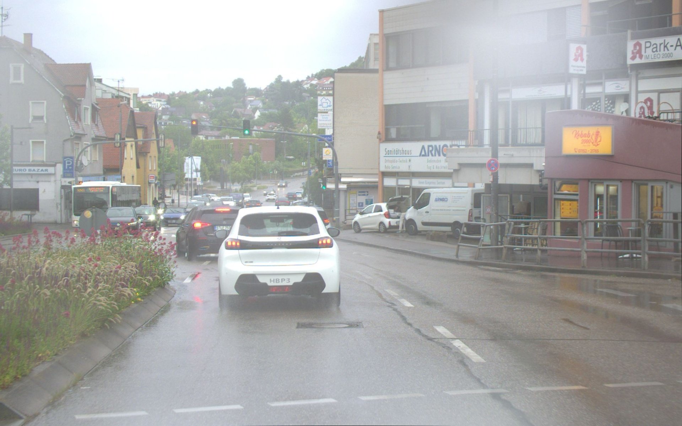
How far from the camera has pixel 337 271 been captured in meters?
16.0

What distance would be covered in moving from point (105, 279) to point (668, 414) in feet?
22.7

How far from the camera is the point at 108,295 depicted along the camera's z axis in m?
13.2

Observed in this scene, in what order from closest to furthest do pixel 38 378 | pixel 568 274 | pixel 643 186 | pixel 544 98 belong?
pixel 38 378 → pixel 568 274 → pixel 643 186 → pixel 544 98

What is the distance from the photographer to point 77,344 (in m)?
11.2

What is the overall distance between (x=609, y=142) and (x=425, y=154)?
107ft

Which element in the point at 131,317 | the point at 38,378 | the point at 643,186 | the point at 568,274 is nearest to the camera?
the point at 38,378

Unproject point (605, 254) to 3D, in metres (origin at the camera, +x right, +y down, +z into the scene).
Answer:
(5.53, 0.94, 25.23)

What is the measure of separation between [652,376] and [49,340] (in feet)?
17.7

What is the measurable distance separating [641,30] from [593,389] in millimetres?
41848

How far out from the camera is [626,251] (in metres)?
29.0

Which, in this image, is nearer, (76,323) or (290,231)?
(76,323)

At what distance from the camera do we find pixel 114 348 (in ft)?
41.0

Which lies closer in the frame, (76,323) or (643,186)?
(76,323)

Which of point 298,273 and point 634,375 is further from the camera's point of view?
point 298,273

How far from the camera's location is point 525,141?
148ft

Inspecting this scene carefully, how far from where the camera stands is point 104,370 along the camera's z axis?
433 inches

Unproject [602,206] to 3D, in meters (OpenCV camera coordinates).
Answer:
(6.45, -0.05, 29.72)

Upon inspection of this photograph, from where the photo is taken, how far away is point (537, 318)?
16008mm

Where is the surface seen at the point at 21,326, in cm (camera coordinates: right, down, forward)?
(-256, 94, 983)

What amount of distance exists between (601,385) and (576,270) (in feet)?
51.0

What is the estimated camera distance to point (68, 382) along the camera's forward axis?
32.9 feet

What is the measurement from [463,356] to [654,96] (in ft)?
104
